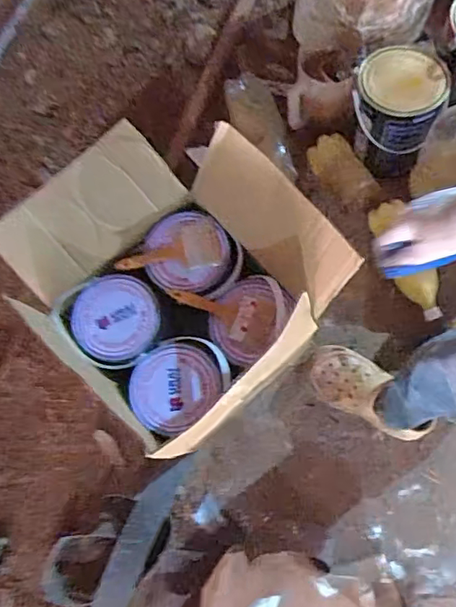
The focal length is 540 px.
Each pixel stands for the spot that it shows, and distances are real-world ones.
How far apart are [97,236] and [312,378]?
498 mm

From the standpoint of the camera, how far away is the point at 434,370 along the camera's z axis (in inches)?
30.19

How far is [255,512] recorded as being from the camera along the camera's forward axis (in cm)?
107.0

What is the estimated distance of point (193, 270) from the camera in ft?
3.236

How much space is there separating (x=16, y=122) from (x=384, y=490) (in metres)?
1.196

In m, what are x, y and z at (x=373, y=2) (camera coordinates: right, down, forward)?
(0.278, -0.576, 1.040)

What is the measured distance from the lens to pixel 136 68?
1333mm

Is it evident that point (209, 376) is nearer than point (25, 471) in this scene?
Yes

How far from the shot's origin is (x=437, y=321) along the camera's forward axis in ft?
3.666

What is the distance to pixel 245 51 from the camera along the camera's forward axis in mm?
1293

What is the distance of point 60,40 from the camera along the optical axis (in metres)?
1.366

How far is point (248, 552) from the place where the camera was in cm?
100.3

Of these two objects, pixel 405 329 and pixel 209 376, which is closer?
pixel 209 376

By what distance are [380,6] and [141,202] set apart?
0.603 metres

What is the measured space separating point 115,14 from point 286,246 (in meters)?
0.865

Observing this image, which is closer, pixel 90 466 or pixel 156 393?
pixel 156 393

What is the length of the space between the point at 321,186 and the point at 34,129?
72.6cm

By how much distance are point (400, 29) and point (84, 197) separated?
750 millimetres

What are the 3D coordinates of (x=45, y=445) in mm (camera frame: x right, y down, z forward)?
(-391, 304, 1146)

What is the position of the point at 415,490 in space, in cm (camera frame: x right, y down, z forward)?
(37.3, 37.3, 106.9)

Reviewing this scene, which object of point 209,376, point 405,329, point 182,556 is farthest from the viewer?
point 405,329

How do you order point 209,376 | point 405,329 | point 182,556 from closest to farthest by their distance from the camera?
point 209,376 → point 182,556 → point 405,329

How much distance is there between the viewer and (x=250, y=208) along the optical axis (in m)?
1.032
